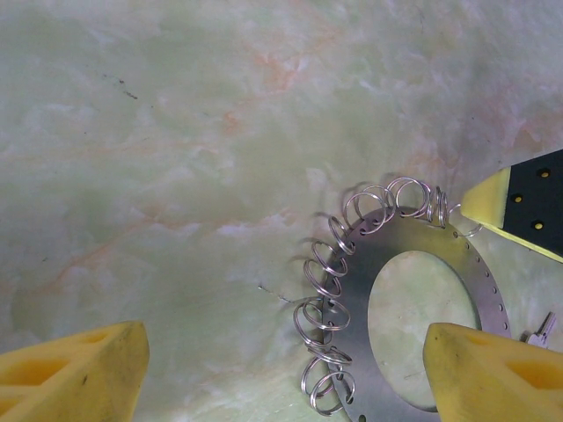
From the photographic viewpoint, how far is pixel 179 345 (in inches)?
5.60

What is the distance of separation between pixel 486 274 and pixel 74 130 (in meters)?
0.256

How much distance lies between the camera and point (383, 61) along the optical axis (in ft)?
0.831

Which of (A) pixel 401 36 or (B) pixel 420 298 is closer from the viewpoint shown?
(B) pixel 420 298

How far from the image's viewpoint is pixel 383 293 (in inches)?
7.58

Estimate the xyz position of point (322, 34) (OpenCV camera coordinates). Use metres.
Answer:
(0.028, -0.120, 0.234)

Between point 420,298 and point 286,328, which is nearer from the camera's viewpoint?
point 286,328

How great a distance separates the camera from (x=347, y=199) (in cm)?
20.2

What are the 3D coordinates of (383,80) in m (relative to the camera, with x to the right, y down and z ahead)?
(0.074, -0.094, 0.247)

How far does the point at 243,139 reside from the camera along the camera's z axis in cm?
18.4

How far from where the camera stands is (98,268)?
0.138 meters

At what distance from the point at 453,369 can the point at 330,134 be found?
155mm

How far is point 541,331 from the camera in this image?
239 mm

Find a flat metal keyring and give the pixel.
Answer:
(483,281)

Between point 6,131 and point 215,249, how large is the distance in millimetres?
97

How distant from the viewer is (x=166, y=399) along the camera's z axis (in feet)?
0.441

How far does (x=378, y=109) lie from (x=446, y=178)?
6.9cm

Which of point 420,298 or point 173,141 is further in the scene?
point 420,298
